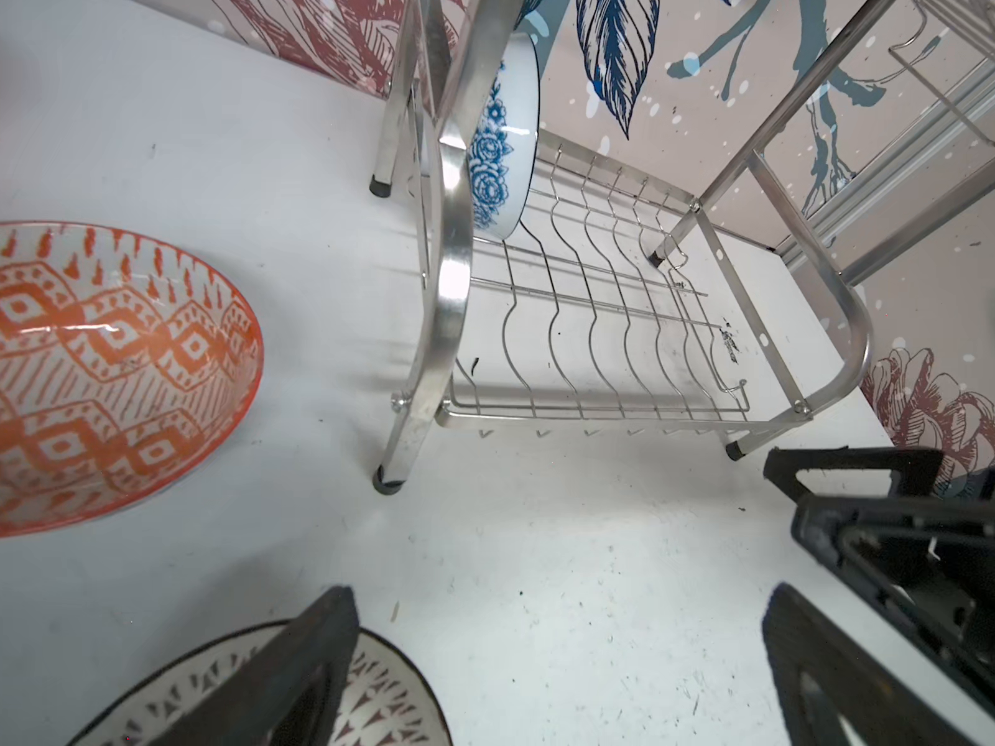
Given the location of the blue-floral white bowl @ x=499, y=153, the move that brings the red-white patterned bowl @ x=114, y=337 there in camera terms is 16.9 cm right, 9.9 cm up and 4.5 cm forward.
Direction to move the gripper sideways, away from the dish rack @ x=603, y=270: left.
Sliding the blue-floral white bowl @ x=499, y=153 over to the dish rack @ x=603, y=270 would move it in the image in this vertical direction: down.
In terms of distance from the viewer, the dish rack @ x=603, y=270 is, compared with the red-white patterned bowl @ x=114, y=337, farther.
